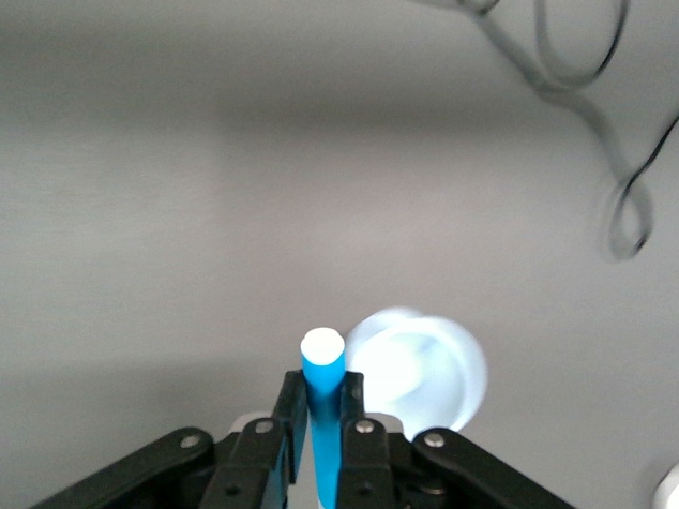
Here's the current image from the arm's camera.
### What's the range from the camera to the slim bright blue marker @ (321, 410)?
6.0 in.

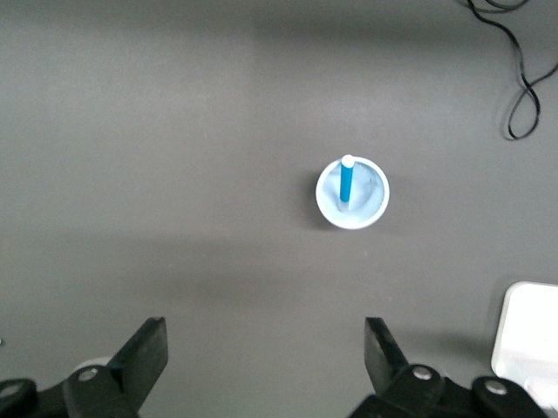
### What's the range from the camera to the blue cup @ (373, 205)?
18.0 in.

